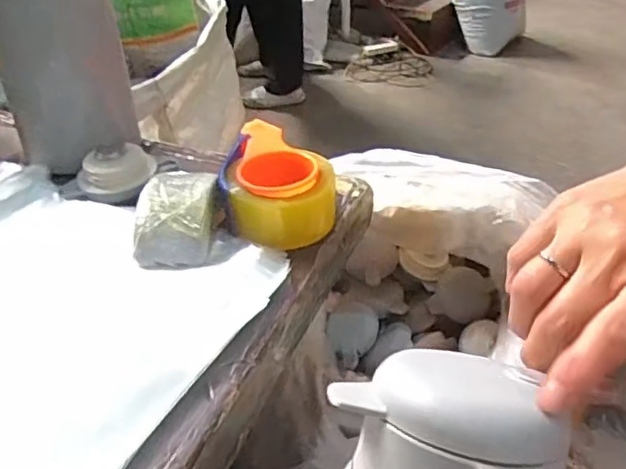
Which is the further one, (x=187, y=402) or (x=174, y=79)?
(x=174, y=79)

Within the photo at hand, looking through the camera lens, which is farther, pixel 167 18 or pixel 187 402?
pixel 167 18

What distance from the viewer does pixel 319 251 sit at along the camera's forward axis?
22.89 inches

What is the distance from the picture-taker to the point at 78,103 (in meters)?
0.699

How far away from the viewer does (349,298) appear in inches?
35.98

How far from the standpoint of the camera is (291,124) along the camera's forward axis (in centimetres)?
262.8

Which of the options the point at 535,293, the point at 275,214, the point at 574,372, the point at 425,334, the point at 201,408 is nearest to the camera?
the point at 574,372

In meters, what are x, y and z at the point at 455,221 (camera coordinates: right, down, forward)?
(0.175, -0.017, 0.744)

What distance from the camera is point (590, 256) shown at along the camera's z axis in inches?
10.66

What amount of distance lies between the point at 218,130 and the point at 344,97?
174.0 cm

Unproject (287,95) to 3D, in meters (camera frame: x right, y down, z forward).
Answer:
(-0.113, -0.613, 2.665)

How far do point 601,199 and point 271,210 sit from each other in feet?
1.074

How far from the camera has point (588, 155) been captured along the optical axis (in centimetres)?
211.3

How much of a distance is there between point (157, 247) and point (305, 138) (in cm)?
215.4

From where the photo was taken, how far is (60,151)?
72.2 cm

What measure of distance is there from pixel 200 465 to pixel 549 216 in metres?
0.272

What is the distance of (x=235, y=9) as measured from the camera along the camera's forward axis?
9.134 ft

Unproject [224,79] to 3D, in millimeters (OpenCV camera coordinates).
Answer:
(-164, -288, 1119)

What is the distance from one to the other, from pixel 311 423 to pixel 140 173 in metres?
0.339

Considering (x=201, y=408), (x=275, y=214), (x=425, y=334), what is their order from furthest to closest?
(x=425, y=334)
(x=275, y=214)
(x=201, y=408)

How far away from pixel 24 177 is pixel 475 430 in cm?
57.1

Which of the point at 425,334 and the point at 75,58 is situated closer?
the point at 75,58

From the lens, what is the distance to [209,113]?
107.2 centimetres
